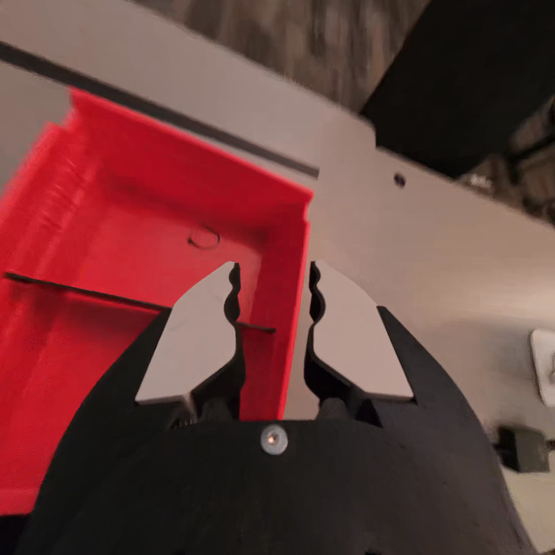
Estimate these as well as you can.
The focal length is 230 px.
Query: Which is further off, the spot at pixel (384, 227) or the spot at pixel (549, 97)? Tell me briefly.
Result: The spot at pixel (549, 97) is further.
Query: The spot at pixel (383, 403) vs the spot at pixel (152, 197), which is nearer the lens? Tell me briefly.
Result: The spot at pixel (383, 403) is nearer.
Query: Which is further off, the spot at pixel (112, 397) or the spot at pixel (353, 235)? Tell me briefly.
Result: The spot at pixel (353, 235) is further.
